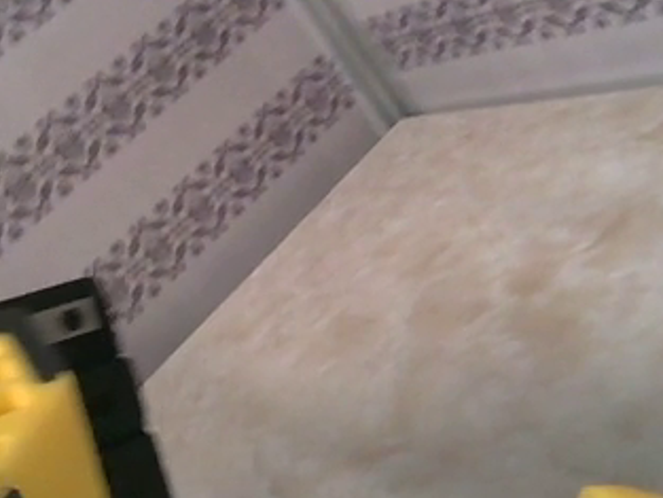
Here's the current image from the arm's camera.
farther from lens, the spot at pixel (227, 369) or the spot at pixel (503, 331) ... The spot at pixel (227, 369).
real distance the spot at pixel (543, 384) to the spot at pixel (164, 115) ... 50 cm.
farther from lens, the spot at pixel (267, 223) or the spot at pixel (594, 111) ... The spot at pixel (267, 223).
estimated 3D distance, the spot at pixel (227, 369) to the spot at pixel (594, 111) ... 36 cm.
